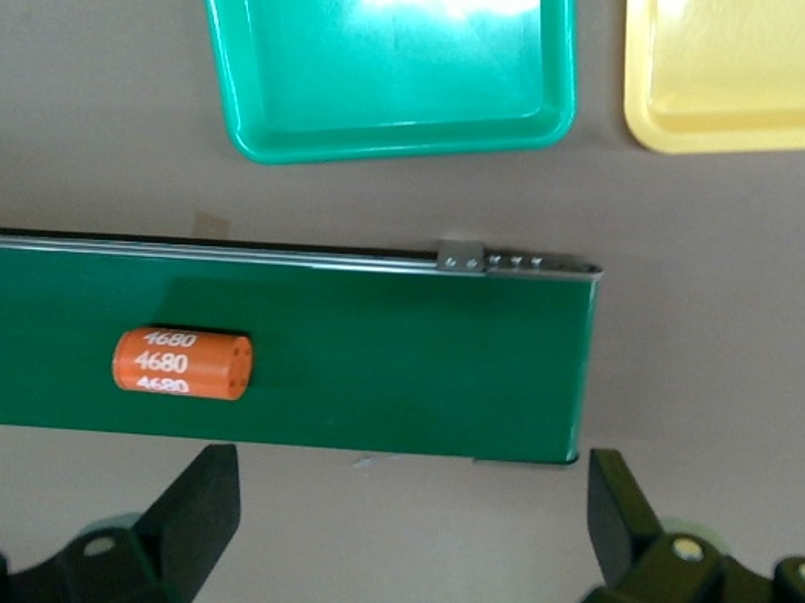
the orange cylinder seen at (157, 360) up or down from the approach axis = down
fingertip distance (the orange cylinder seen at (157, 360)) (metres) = 0.32
